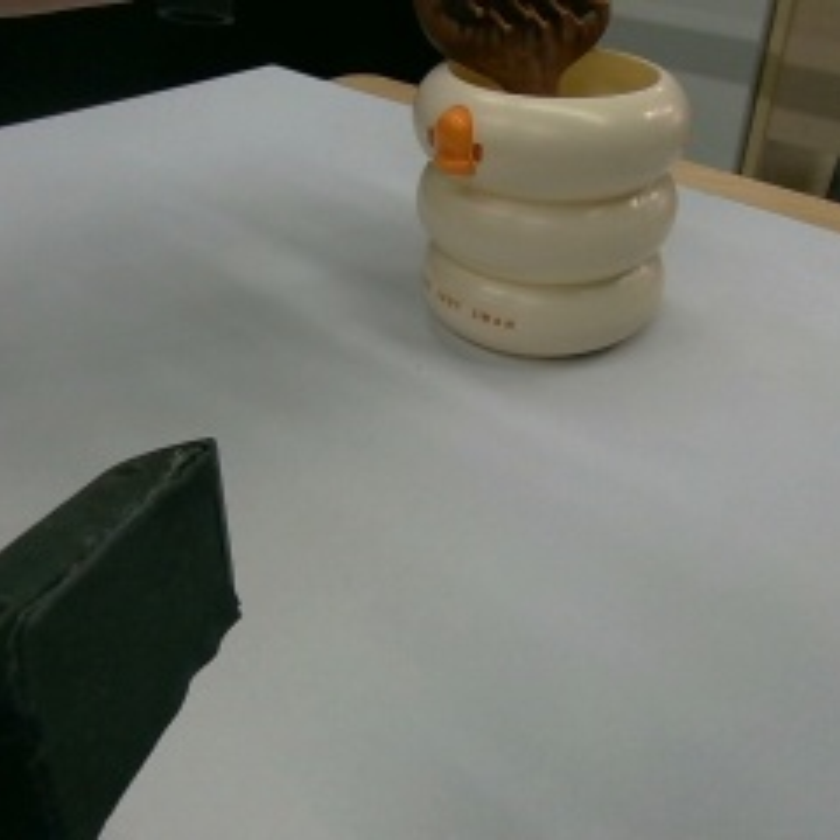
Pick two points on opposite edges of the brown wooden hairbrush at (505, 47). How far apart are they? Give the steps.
Actual span ≈ 5.7 cm
Edges: (435, 47), (589, 47)
Apparent span = 589 - 435 = 154 px
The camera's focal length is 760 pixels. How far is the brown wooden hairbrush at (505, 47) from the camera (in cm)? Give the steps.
Depth = focal length * actual span / apparent span = 760 * 5.7 / 154 = 28.1 cm
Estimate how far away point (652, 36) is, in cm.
146.7
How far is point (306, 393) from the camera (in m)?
0.285
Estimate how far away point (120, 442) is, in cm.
26.0
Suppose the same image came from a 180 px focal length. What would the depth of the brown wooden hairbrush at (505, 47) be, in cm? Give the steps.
Depth = focal length * actual span / apparent span = 180 * 5.7 / 154 = 6.7 cm
